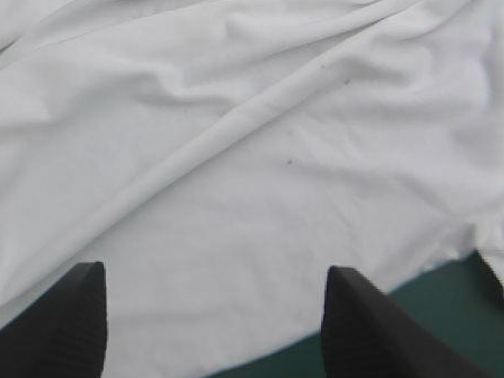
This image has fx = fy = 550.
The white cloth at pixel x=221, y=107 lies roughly 20.3 cm from the fingertips.
